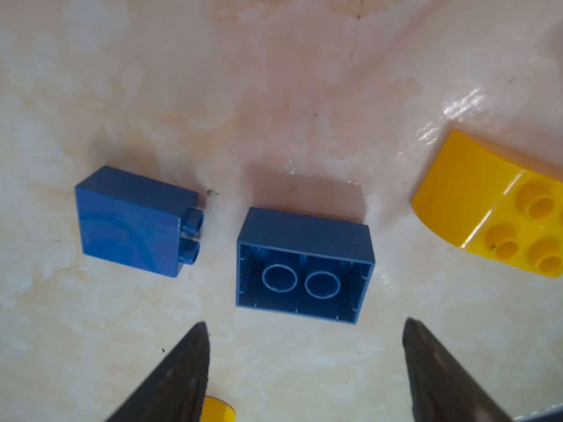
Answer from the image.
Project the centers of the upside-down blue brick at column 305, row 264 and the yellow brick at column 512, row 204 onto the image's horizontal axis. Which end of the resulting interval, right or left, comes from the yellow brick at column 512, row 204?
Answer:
right
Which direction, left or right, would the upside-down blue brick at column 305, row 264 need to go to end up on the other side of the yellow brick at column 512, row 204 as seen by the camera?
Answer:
right
